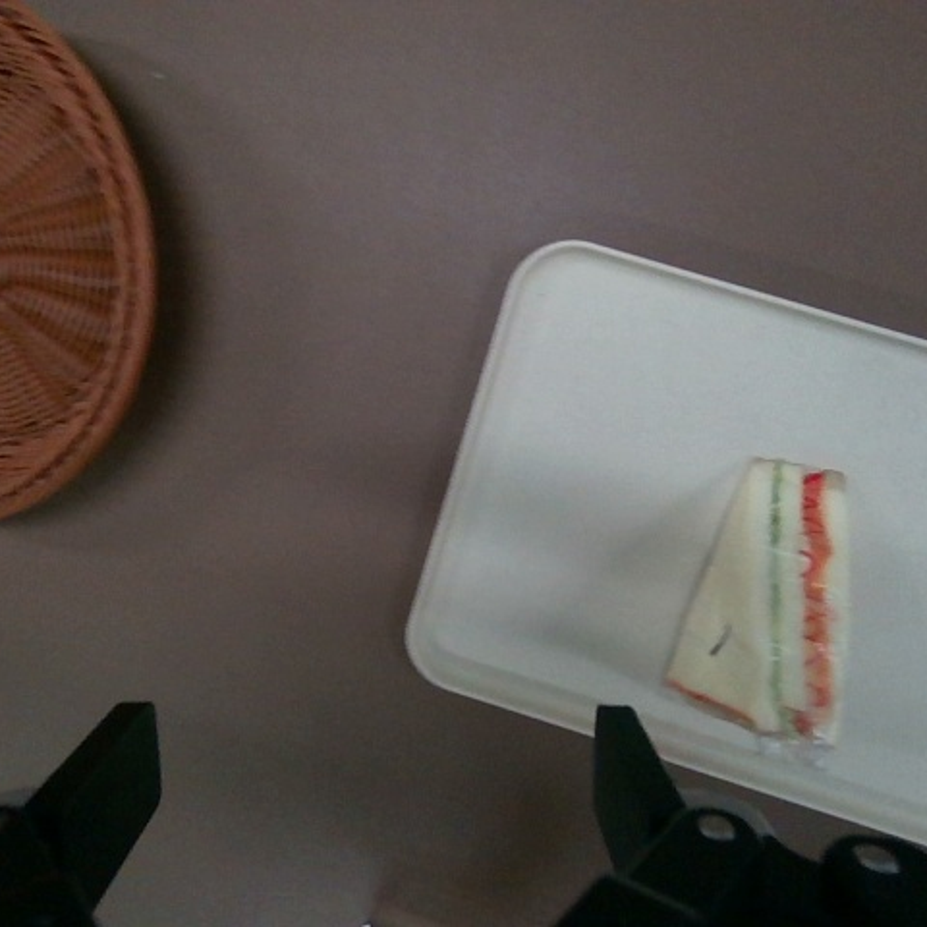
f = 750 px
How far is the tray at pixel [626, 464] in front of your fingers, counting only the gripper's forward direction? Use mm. 255mm
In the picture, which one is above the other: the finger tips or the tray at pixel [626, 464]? the tray at pixel [626, 464]
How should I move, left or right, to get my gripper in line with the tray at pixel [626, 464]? right
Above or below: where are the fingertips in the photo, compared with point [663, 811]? above
